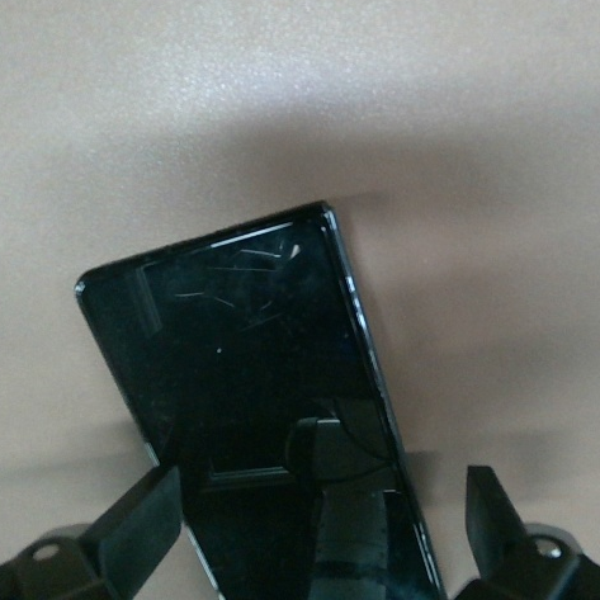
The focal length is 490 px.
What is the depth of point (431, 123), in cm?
12.7
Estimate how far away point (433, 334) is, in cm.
14.6
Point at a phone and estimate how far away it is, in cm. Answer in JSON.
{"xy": [231, 332], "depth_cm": 13.2}
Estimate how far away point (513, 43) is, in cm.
12.2
